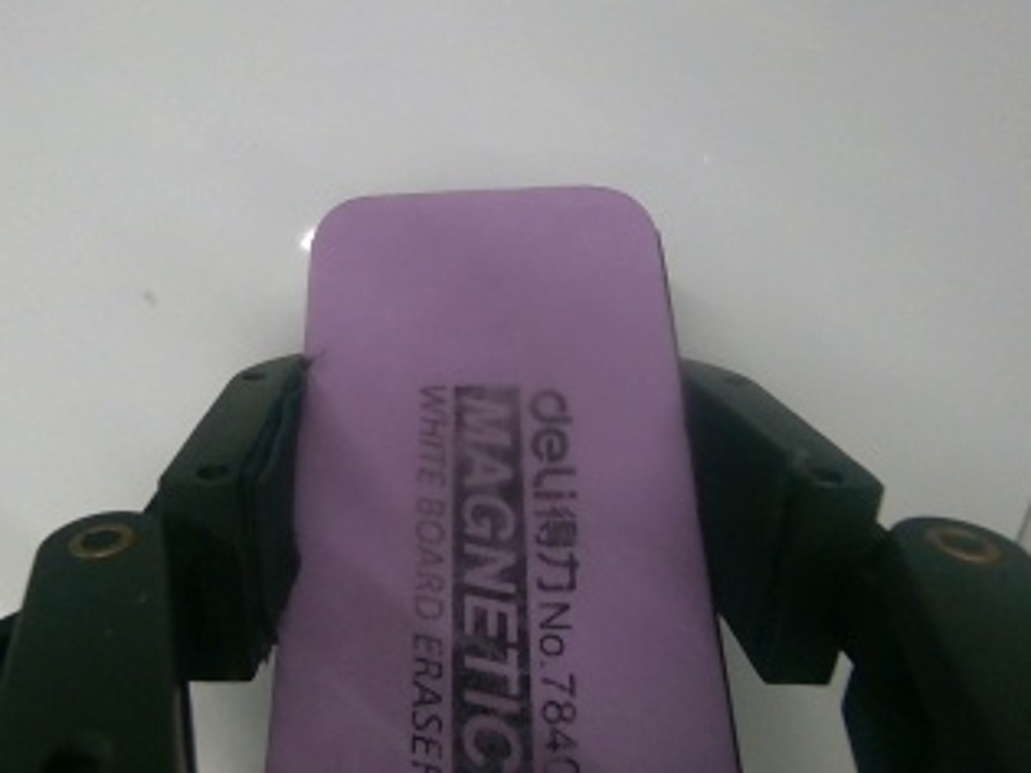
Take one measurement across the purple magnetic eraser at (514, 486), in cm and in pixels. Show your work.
Actual size ≈ 4.8 cm
Edge pixels: (299, 486), (692, 486)
Size in pixels = 692 - 299 = 393 px
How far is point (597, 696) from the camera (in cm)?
7.5
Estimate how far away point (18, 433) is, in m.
0.127
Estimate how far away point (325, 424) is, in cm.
9.3
